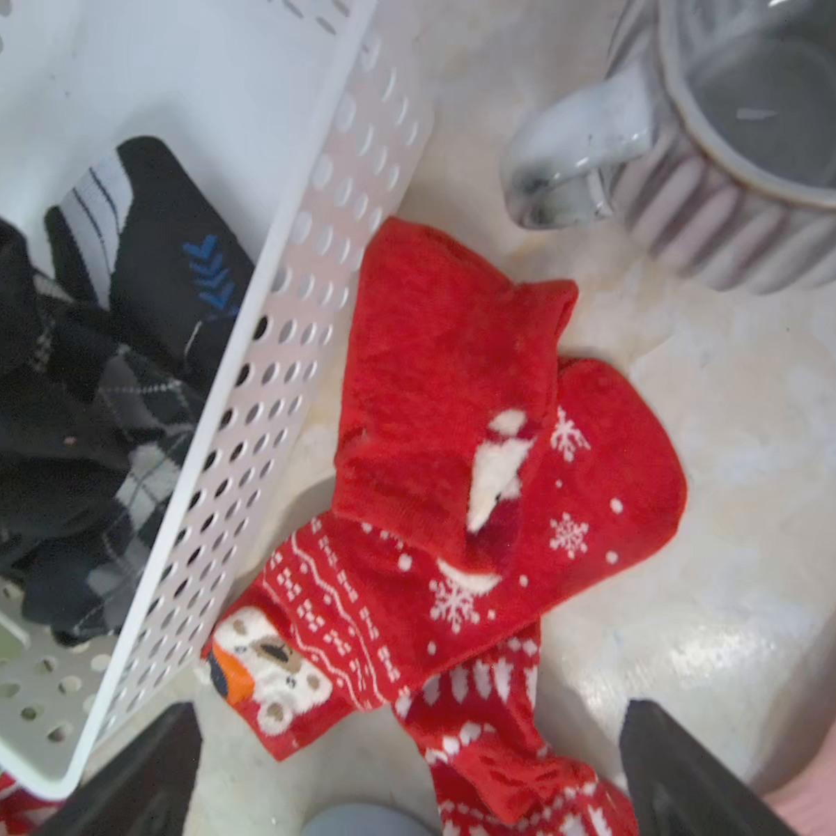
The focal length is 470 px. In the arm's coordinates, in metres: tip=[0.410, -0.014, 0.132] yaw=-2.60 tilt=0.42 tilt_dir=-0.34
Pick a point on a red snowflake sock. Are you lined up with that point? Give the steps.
Red snowflake sock: pixel (508, 788)
Spot straight below the gripper: (473, 570)
Gap right in the image ≈ 0.014 m
Gap up in the image ≈ -0.089 m
Image right, in the arm's axes = (cos(yaw), sin(yaw)) = (cos(-2.60), sin(-2.60)) = (-0.857, -0.516)
Image up, in the arm's axes = (-sin(yaw), cos(yaw)) = (0.516, -0.857)
Move = gap right · image right + gap up · image up = 0.014 · (-0.857, -0.516) + (-0.089) · (0.516, -0.857) = (-0.058, 0.069) m
New position = tip + move = (0.410, -0.014) + (-0.058, 0.069) = (0.352, 0.055) m
Length of the move = √((-0.058)² + 0.069²) = 0.090 m
Lined up (within 0.02 m)? 0.090 ≥ 0.02, so no
